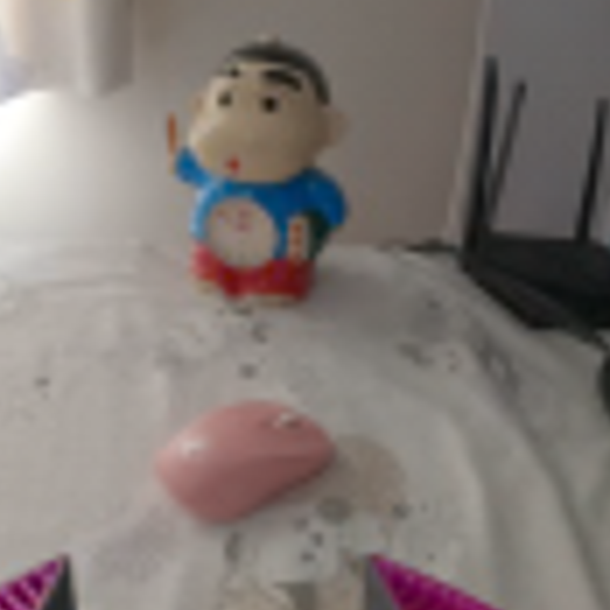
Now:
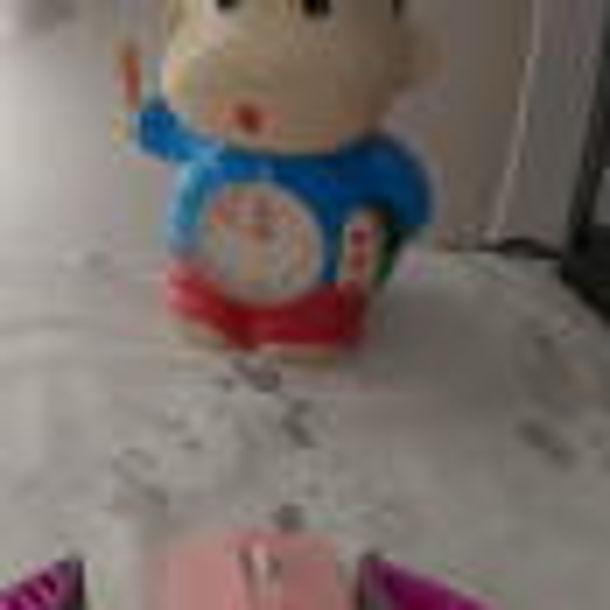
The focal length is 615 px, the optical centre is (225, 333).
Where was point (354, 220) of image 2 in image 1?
[294, 220]
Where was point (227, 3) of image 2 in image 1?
[224, 102]
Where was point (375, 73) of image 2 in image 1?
[301, 140]
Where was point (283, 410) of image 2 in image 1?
[252, 326]
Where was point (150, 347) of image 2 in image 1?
[179, 293]
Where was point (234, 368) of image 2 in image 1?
[227, 304]
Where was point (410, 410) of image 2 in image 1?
[328, 330]
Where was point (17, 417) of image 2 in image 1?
[101, 324]
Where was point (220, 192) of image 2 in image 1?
[221, 204]
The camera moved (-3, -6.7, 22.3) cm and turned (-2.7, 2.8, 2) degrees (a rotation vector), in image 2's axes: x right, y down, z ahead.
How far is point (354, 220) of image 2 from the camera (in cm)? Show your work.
In image 1: (294, 220)
Lens distortion: small
Without the rotation = (294, 220) rotated by (2.7, -2.8, -2) degrees = (260, 188)
Disparity in x = 260 − 354 = -94 px
Pixels from centre = 260 − 225 = 35 px
Depth = (focal length × move right − pixels from centre × move ahead) ÷ disparity = (615 × (-3) − 35 × 22.3) ÷ (-94) = (-1845 − 780.5) ÷ (-94) = -2625.5 ÷ (-94) = 27.9 cm
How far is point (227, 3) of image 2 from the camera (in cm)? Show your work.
In image 1: (224, 102)
Lens distortion: too large to triangulate
Estimated depth ≈ 22.7 cm
